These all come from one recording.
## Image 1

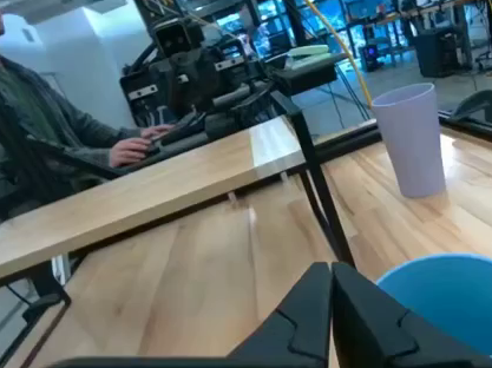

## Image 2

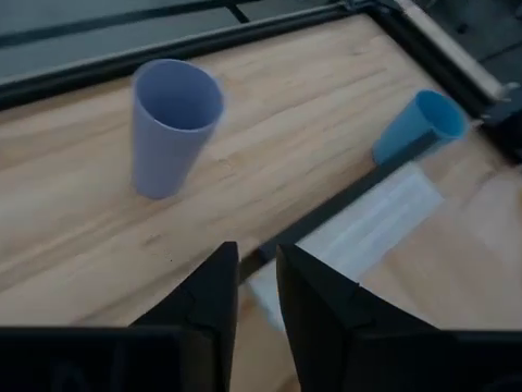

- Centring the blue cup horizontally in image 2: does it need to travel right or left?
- right
